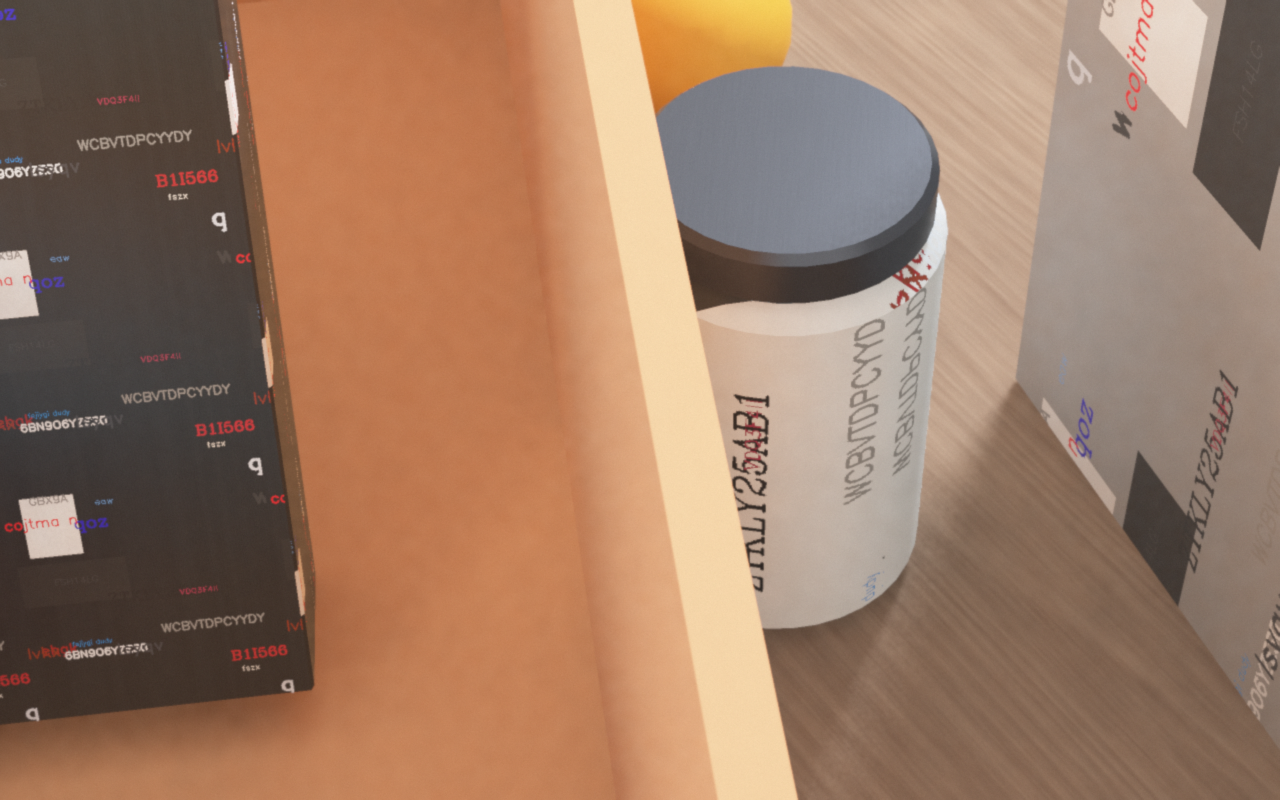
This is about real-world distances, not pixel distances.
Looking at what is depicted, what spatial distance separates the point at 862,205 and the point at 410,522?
0.17 m

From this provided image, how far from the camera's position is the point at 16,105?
1.642 ft

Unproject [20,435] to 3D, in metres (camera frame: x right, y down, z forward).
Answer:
(-0.138, 0.008, 0.534)

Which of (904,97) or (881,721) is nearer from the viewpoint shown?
(881,721)

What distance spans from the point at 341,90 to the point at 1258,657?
0.34m

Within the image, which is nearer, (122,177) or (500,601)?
(122,177)

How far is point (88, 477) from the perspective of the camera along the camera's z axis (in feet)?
1.77

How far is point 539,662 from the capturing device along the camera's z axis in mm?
600

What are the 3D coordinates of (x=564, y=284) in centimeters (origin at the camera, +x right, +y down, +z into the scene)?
(-1.8, -2.7, 56.4)

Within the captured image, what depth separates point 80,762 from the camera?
1.906 feet

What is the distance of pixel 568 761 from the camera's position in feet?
1.90

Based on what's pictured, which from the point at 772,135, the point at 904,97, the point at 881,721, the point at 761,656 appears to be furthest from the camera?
the point at 904,97

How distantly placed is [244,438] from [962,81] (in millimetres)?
313

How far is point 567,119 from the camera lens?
19.10 inches

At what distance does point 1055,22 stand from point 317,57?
240 mm

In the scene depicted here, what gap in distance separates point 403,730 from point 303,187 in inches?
8.16

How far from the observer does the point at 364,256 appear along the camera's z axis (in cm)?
70.5

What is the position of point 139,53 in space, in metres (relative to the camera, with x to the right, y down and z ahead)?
(-0.104, -0.072, 0.499)

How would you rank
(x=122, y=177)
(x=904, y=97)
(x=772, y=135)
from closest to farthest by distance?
(x=122, y=177), (x=772, y=135), (x=904, y=97)

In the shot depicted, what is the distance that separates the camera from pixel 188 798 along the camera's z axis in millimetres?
573

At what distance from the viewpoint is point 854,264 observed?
1.709ft

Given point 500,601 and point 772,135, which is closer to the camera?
point 772,135

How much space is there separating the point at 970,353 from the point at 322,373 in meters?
0.18
